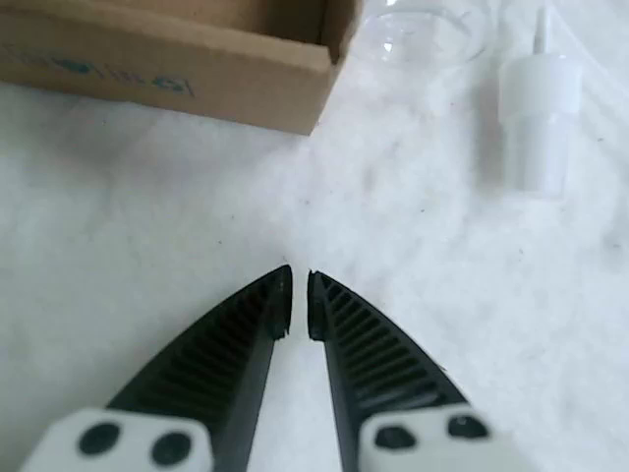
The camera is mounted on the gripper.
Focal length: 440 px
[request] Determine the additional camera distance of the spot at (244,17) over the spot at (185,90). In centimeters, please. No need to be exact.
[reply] I'd say 2 cm.
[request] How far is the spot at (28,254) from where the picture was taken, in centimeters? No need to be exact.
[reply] 14 cm, roughly.
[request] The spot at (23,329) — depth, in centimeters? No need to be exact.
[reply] It's about 13 cm away.
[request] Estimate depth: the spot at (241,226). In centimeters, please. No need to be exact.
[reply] Roughly 14 cm from the viewpoint.
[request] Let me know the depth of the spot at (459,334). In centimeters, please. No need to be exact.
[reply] The depth is 15 cm.
